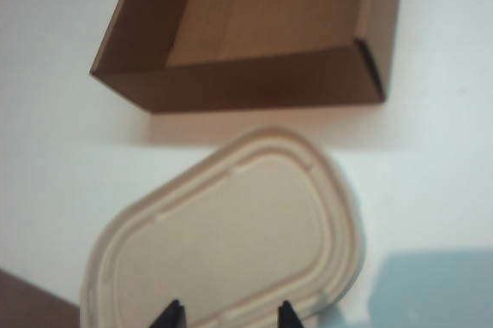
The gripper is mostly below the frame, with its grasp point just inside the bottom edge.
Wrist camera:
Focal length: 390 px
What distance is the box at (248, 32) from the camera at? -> Close to 32.2 centimeters.
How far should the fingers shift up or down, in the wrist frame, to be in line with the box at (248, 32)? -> Go 0.6 centimeters up.
